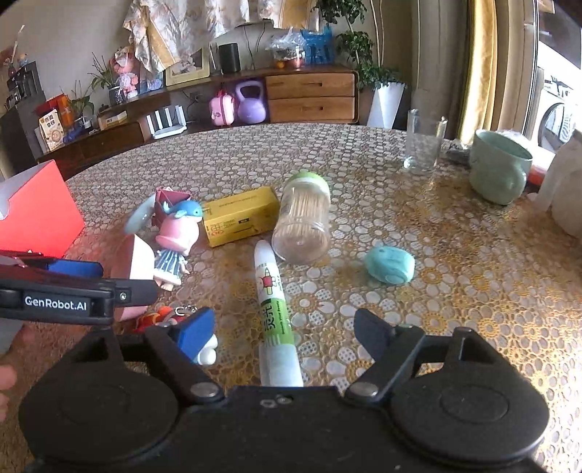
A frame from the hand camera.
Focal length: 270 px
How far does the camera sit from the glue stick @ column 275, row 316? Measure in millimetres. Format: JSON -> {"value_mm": 169}
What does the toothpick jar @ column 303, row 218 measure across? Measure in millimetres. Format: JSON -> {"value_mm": 40}
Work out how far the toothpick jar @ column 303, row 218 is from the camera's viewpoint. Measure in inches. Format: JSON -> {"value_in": 8.0}
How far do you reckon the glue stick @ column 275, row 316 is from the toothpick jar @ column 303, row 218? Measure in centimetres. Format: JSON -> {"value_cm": 7.7}
